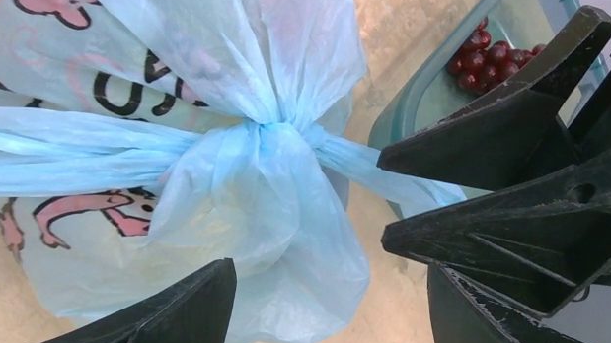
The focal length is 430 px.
If we cropped this photo down to only its right half, would the maroon fruit located at x=475, y=59 still be in it?
a: yes
b: no
=> a: yes
If the gripper slid straight sideways into the maroon fruit located at x=475, y=59, which side of the maroon fruit located at x=475, y=59, as the camera sees it, would not take the hit, right or left?
a: left
b: right
=> b: right
Facing the lens head-on, would the bag located at x=169, y=72 be off to your right or left?
a: right
b: left
=> a: right
